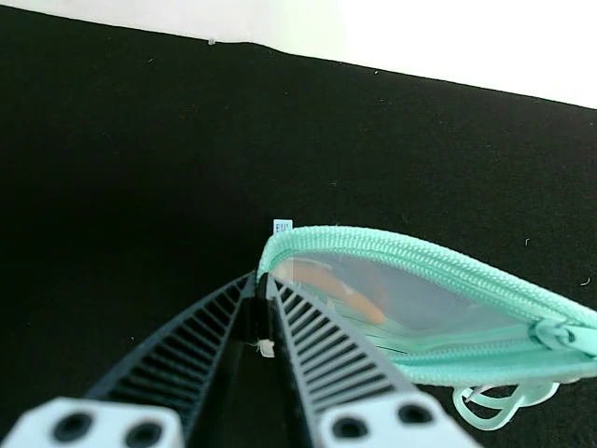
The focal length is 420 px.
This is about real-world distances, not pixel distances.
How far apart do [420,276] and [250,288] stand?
0.069 meters

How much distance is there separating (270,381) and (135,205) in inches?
5.88

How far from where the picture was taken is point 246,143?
312 millimetres

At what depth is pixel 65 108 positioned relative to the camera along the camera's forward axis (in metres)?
0.307

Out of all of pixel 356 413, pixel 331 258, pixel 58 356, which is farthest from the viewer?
pixel 58 356

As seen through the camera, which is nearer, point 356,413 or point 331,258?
point 356,413

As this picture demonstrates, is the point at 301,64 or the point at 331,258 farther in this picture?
the point at 301,64

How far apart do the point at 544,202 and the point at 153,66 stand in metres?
0.313

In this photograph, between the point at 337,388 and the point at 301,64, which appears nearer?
the point at 337,388

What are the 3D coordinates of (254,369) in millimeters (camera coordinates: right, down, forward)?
(-23, 98, 276)

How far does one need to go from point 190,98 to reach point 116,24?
0.272 feet

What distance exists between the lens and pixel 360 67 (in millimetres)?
334

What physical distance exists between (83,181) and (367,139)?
0.680 ft

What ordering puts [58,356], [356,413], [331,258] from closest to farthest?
[356,413], [331,258], [58,356]

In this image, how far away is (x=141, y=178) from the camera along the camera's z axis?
300mm

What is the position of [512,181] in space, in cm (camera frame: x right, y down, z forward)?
(17.0, -2.8, 32.5)

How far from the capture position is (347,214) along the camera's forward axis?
30.7cm

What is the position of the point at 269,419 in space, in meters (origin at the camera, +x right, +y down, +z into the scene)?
(-0.013, 0.128, 0.271)

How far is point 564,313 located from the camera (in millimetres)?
145

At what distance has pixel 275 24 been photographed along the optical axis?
33.1 centimetres

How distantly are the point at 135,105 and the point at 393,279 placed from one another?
0.770ft

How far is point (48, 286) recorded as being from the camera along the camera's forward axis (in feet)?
0.913

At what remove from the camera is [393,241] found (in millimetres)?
161
